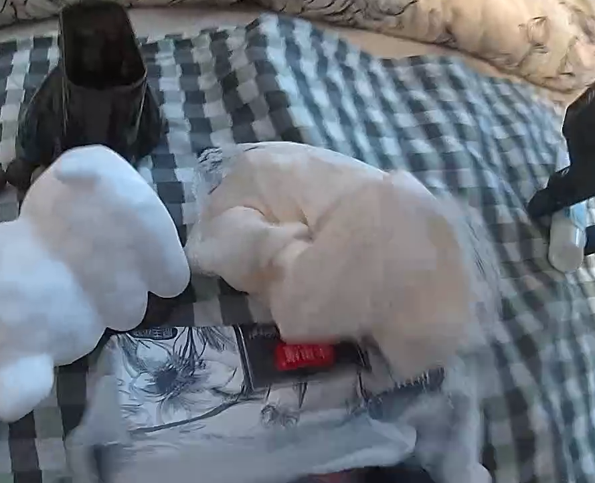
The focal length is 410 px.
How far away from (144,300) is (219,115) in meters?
0.10

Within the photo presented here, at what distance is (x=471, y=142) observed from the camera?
0.21m

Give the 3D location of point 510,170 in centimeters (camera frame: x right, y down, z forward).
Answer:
(12.4, -4.6, 21.7)

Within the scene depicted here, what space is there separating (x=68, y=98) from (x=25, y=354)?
0.261 ft

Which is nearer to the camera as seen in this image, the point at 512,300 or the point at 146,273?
the point at 146,273

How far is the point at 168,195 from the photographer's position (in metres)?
0.15

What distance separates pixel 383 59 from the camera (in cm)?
23.3

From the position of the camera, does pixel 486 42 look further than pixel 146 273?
Yes

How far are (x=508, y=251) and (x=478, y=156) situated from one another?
56mm

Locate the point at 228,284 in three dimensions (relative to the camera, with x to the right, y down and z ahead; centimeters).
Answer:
(-2.3, 1.4, 13.4)

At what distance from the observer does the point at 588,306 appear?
7.67 inches

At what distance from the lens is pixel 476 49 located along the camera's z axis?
26.2 centimetres

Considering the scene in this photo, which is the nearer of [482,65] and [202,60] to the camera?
[202,60]

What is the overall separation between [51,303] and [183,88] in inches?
5.03

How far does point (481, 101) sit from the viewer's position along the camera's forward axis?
0.774ft

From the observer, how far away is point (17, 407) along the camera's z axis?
7.6 centimetres

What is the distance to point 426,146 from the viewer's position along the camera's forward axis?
0.666 feet

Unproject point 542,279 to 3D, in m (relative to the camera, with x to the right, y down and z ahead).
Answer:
(0.128, 0.013, 0.188)

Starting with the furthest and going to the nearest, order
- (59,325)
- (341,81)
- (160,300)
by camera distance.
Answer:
(341,81)
(160,300)
(59,325)

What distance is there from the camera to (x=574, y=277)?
20.0cm

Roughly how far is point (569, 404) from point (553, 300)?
53 millimetres

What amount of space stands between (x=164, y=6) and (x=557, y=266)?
0.846 feet

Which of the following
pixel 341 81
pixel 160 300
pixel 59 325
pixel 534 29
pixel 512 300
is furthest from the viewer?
pixel 534 29
